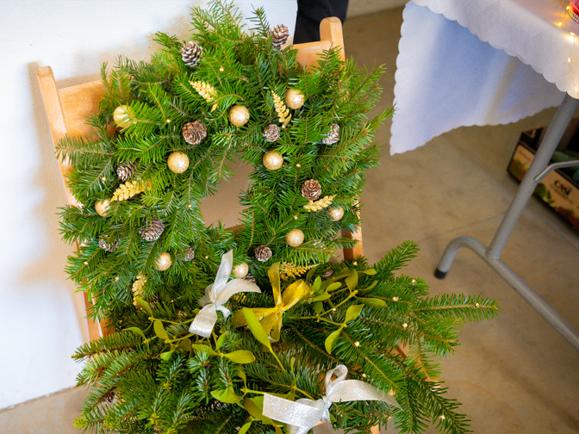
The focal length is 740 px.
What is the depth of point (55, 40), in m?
1.128
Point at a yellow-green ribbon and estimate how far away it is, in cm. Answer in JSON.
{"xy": [280, 306], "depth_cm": 112.4}
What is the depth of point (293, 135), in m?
1.099
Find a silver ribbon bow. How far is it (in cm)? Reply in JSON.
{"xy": [320, 407], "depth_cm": 101.2}
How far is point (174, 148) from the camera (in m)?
1.065
